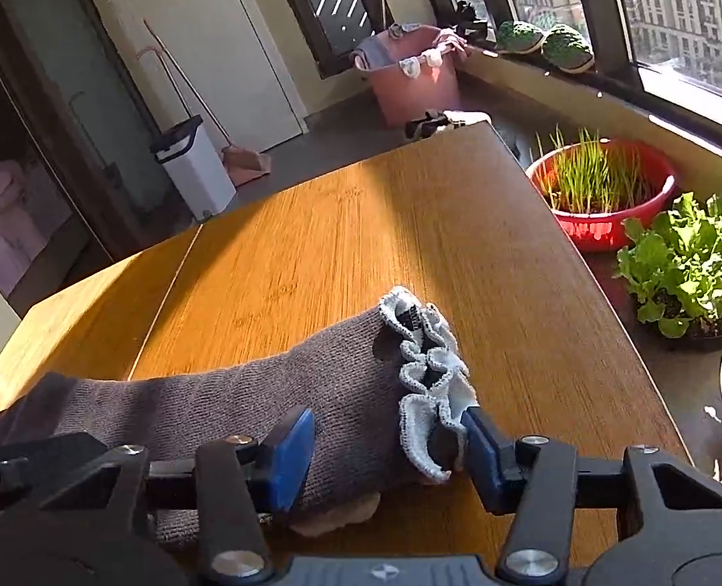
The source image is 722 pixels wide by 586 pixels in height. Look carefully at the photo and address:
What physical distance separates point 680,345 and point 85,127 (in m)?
2.281

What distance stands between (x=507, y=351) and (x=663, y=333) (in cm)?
65.2

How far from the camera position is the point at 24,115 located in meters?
1.337

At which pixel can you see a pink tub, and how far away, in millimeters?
(413, 77), 1789 millimeters

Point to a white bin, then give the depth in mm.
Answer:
(196, 168), 1941 mm

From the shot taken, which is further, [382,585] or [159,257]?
[159,257]

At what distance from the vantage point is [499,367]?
19.5 centimetres

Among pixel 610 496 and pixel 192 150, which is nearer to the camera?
pixel 610 496

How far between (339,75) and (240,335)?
246.6cm

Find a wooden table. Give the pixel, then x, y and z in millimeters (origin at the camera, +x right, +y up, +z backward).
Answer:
(380, 221), at (12, 46, -326)

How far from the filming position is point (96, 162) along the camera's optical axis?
1580mm

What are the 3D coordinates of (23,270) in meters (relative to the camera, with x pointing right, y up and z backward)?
(-1.446, 0.105, -1.810)

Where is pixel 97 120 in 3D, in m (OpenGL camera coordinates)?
(-1.217, 0.797, -2.005)

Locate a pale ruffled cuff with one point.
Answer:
[430, 375]

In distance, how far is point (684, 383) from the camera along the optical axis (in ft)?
2.162

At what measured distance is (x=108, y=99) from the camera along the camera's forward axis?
2.111 meters

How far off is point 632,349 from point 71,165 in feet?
5.843

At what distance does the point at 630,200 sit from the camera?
957 mm

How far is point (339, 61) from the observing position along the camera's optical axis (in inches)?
95.44

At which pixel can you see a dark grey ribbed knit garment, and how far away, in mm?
(259, 408), 201 mm

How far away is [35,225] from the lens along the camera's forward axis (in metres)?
1.955

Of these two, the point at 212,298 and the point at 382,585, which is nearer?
the point at 382,585
